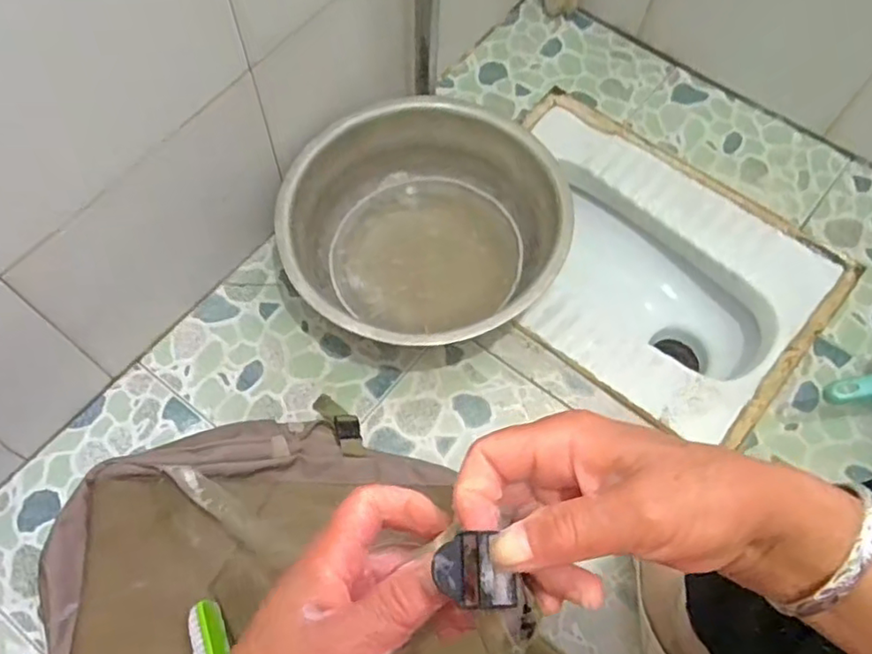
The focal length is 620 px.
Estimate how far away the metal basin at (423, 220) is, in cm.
79.9
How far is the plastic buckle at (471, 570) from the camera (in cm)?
23.4
